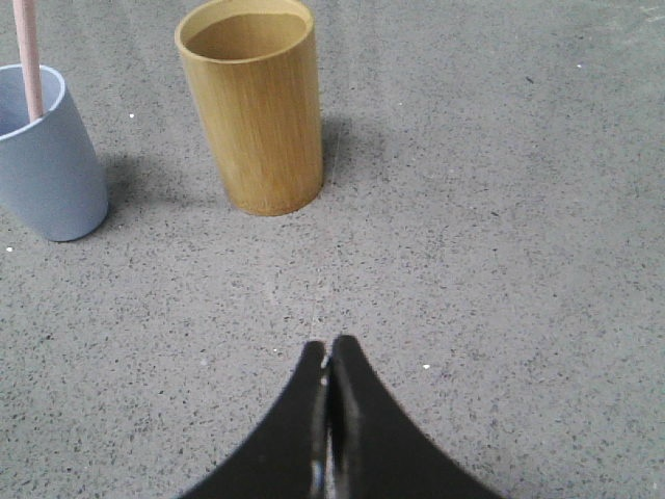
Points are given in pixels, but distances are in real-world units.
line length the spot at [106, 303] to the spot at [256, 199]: 12.1 centimeters
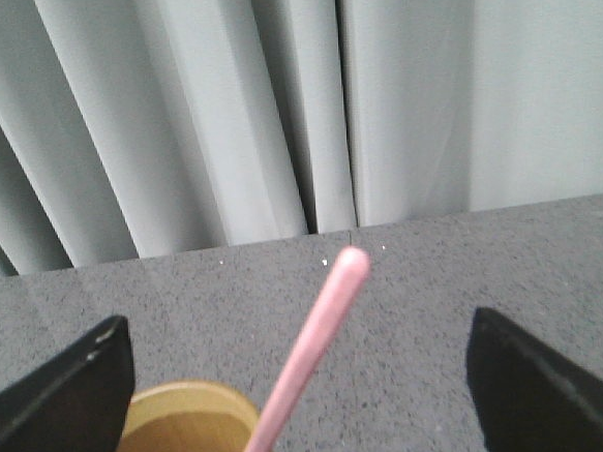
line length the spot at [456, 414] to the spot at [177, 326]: 24.1 centimeters
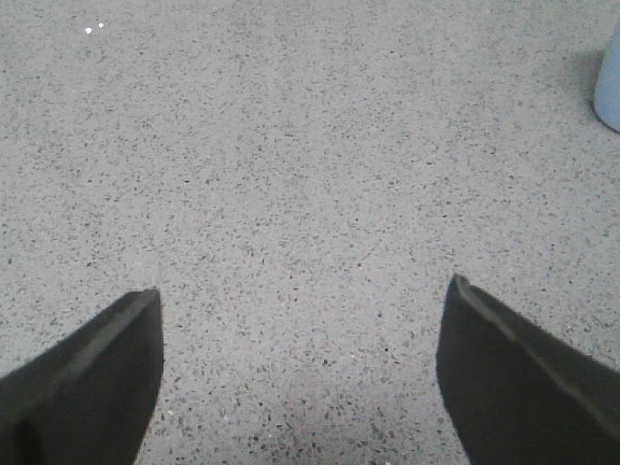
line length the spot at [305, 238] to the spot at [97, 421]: 24.6 centimeters
